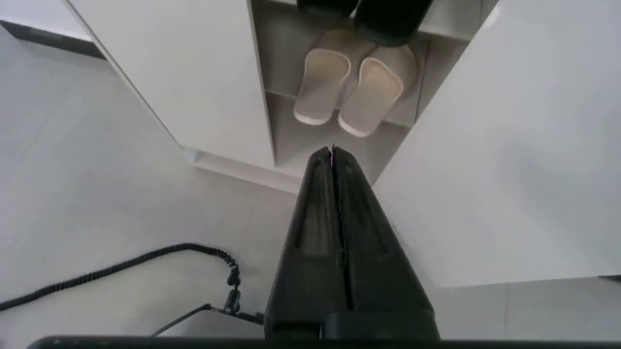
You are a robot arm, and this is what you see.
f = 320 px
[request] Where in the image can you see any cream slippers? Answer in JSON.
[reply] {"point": [375, 96]}
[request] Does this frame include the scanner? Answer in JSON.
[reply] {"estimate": false}
